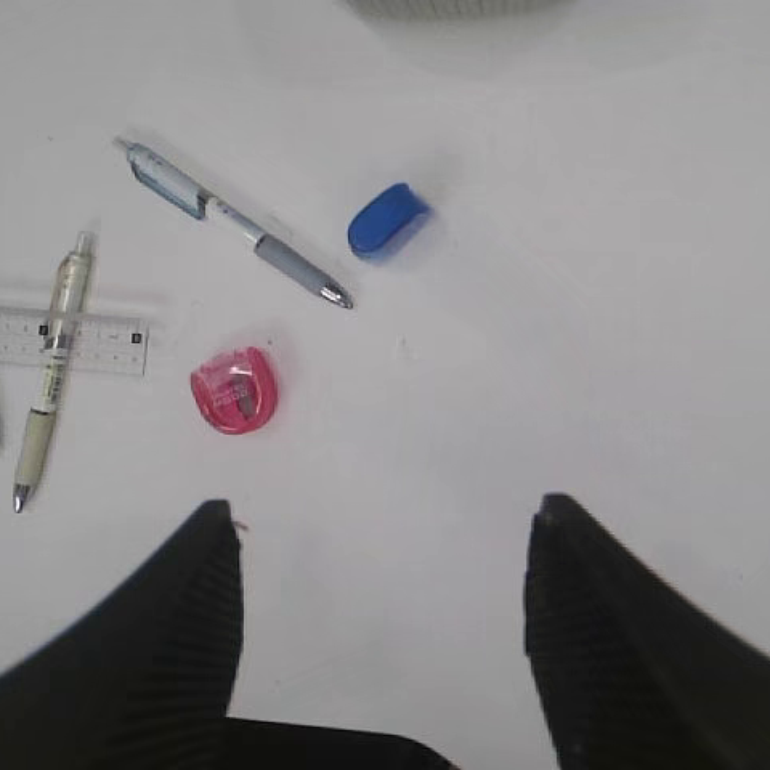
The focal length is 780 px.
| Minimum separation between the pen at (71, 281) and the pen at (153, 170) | 39 mm |
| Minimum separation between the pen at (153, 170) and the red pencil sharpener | 38 mm |
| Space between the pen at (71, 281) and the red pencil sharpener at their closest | 72 mm |
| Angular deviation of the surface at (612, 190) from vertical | 90 degrees |
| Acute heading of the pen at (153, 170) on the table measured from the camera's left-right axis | 35 degrees |
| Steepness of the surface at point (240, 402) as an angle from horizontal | 9 degrees |
